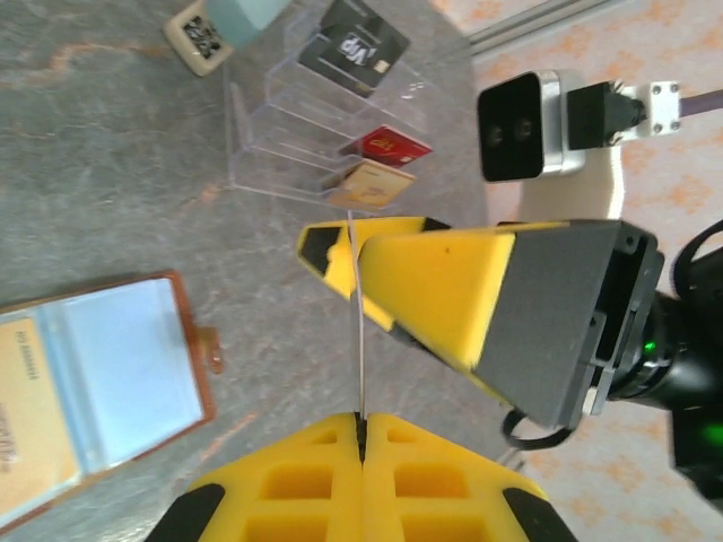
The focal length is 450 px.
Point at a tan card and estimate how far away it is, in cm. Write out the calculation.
Location: (24, 384)
Edge pixels: (40, 341), (40, 504)
Apparent span = 504 − 341 = 163 px
True span ≈ 7.9 cm
Depth = focal length × true span / apparent span = 450 × 7.9 / 163 = 21.8 cm
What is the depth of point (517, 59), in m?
0.791
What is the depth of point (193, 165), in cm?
31.4
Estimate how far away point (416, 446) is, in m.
0.075
